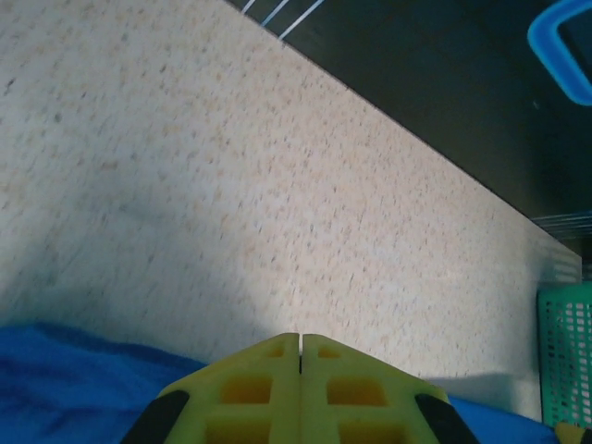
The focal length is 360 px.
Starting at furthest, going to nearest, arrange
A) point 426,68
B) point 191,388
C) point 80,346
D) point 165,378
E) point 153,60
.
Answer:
point 426,68, point 153,60, point 165,378, point 80,346, point 191,388

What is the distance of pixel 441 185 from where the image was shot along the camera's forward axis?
1.410 feet

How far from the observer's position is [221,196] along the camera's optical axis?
0.850 ft

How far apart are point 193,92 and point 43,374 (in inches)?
7.54

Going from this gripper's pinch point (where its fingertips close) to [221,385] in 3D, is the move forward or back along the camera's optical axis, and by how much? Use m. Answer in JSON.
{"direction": "back", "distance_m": 0.025}

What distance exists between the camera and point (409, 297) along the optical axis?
0.374m

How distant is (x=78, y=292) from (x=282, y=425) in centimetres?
18.9

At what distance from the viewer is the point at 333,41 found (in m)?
0.297

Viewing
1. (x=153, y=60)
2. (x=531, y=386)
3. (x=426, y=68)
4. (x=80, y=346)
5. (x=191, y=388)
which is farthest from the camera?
(x=531, y=386)

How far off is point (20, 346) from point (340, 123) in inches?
11.26

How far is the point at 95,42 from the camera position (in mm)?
219

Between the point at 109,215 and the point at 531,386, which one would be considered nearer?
the point at 109,215

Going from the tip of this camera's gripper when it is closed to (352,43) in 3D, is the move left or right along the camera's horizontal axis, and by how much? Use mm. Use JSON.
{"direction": "right", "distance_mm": 46}

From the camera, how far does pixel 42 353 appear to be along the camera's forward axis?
17.6 cm

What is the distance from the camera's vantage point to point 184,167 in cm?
24.5

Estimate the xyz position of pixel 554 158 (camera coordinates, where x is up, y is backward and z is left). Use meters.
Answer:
(0.071, -0.400, -0.290)

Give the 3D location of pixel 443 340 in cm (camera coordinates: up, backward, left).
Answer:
(-13.4, -40.3, -16.6)

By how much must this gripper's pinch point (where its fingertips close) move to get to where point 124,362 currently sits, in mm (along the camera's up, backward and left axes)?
(-42, -100, 94)

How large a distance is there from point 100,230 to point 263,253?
112mm

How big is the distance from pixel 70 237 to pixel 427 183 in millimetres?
354

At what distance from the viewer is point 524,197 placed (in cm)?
50.3

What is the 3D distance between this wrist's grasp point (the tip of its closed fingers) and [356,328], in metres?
0.246

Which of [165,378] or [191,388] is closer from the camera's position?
[191,388]

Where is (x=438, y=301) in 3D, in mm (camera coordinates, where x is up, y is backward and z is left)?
(-90, -405, -161)

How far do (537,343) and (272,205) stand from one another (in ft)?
1.667

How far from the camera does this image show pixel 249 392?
0.073 m

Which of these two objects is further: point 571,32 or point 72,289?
point 571,32
